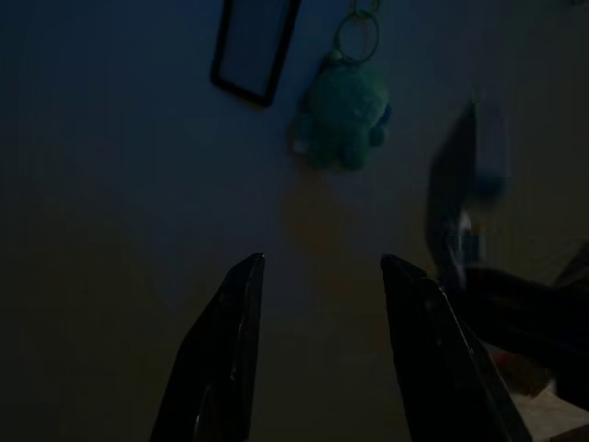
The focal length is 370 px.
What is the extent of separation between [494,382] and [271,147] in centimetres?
31.3

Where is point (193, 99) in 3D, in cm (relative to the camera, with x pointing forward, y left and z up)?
(33.4, 9.2, 11.1)

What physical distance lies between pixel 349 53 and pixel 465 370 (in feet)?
0.970

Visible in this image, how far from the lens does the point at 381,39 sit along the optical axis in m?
0.305

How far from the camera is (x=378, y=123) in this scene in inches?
12.91

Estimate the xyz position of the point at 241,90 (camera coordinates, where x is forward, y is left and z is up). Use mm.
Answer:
(324, 47, 116)

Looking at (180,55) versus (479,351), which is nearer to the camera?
(479,351)

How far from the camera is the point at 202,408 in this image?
2.45 inches

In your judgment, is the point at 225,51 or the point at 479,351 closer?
the point at 479,351

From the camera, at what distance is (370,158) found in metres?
0.359

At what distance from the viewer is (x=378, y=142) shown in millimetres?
332

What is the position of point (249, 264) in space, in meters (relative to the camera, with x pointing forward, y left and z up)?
(0.100, 0.012, -0.012)

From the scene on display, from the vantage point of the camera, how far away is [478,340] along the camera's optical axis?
0.075m

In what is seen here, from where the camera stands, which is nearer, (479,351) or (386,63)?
(479,351)

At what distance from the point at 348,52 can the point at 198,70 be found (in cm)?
13.0

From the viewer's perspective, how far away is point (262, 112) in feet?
1.107

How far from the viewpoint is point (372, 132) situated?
324 mm

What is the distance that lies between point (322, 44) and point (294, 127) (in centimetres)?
7.4

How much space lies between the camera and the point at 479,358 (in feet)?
0.225

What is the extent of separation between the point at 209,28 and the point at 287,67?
0.071m

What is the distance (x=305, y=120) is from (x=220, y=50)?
9.2 centimetres
